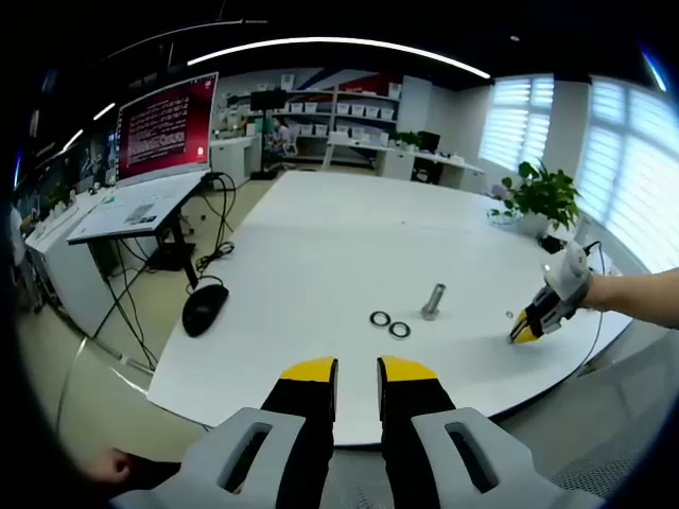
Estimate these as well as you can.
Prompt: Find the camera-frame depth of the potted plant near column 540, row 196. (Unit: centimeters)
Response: Roughly 66.8 centimeters from the viewpoint.

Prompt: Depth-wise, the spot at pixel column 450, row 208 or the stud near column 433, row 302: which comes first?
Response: The nearer one is the stud near column 433, row 302.

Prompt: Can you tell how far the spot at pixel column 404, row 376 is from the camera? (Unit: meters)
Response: Estimated at 0.086 meters.

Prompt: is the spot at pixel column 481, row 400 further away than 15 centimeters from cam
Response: yes

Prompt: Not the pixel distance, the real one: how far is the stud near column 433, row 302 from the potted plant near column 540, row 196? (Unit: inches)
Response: Around 31.0 inches.

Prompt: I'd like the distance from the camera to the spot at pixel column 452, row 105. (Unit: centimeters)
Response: Roughly 405.2 centimeters from the viewpoint.

